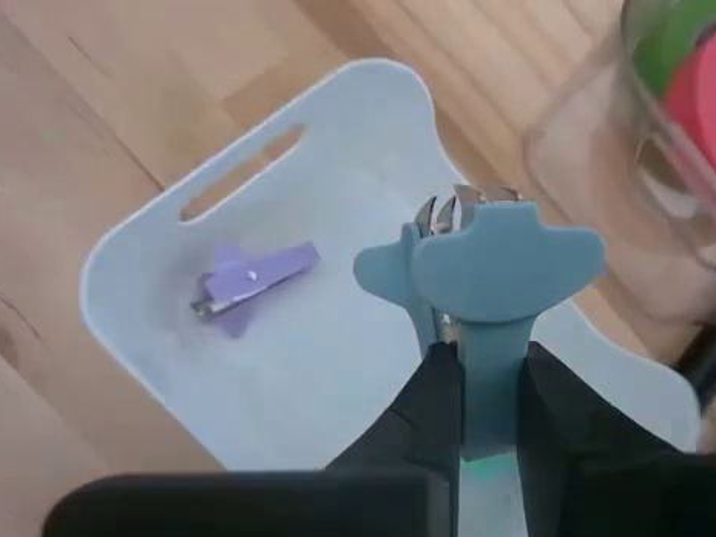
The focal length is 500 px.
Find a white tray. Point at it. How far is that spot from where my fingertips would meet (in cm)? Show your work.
Where the fingertips would meet: at (481, 366), depth ≈ 10.9 cm
White tray: at (276, 392), depth ≈ 22.8 cm
Ahead = object depth − fingertip depth = 22.8 − 10.9 = 11.9 cm
Right of the fingertips ≈ -8.2 cm
Down from the fingertips ≈ 3.2 cm
Total distance = √(ahead² + right² + down²) = √(11.9² + (-8.2)² + 3.2²) = 14.8 cm
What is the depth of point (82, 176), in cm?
22.3
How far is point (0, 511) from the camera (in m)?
0.197
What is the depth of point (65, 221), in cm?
21.9
